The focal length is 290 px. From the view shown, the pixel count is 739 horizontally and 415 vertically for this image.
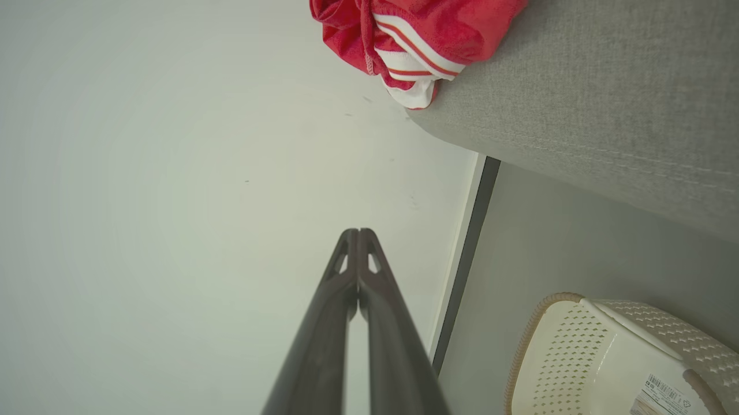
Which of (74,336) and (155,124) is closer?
(155,124)

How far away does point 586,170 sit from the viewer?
17.2 centimetres

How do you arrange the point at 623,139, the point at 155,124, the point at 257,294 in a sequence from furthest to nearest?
the point at 257,294, the point at 155,124, the point at 623,139

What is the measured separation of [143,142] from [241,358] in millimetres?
628

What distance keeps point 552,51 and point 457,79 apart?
4.33 inches

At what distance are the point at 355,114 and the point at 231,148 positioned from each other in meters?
0.263

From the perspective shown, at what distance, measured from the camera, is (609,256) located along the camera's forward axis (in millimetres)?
438

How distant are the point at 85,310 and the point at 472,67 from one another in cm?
96.3

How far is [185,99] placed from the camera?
0.511 meters

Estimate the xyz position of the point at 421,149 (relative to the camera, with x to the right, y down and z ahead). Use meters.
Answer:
(0.114, -0.183, 0.629)

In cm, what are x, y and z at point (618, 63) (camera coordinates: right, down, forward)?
(11.0, -7.5, 11.8)

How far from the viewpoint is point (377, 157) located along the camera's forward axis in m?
0.621

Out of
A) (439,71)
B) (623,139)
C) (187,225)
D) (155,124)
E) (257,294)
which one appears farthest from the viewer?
(257,294)

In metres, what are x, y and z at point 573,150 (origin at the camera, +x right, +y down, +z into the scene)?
(0.123, -0.049, 0.166)

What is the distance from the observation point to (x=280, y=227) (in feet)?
2.164

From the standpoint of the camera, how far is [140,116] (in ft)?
1.668

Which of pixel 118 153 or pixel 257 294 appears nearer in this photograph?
pixel 118 153

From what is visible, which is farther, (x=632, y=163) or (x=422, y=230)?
(x=422, y=230)

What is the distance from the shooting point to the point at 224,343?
78.6 centimetres

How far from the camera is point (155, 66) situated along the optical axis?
1.571 ft

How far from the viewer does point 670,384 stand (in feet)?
1.163

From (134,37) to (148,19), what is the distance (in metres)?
0.041

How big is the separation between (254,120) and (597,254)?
0.667 m
